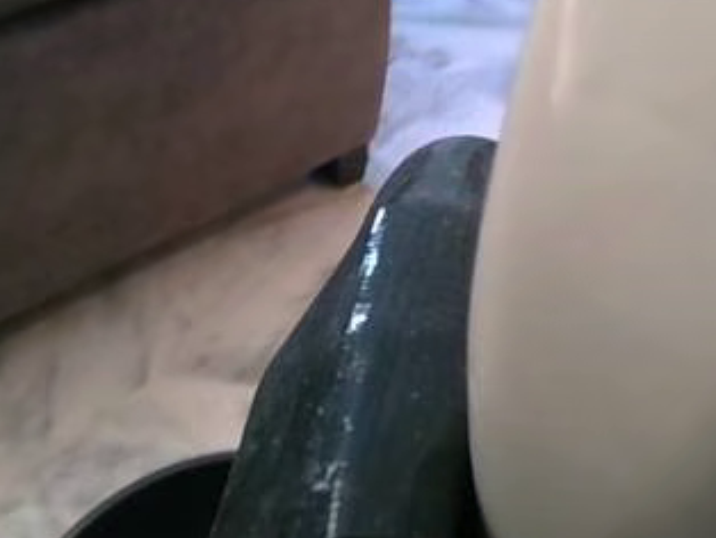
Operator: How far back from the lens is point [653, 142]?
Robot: Approximately 6.0 cm.
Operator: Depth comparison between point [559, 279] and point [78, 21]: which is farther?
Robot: Point [78, 21] is further away.
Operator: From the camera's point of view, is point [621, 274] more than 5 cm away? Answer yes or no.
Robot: yes
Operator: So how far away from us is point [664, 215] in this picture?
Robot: Looks like 6.1 cm.
